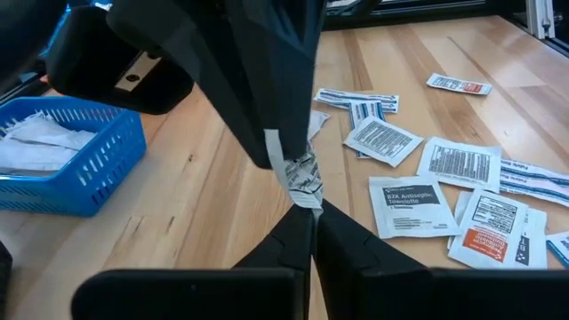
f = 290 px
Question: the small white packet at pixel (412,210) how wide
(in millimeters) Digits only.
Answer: 53

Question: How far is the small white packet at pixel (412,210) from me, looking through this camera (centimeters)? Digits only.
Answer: 20.8

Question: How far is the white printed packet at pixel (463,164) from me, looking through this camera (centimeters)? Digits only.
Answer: 23.3

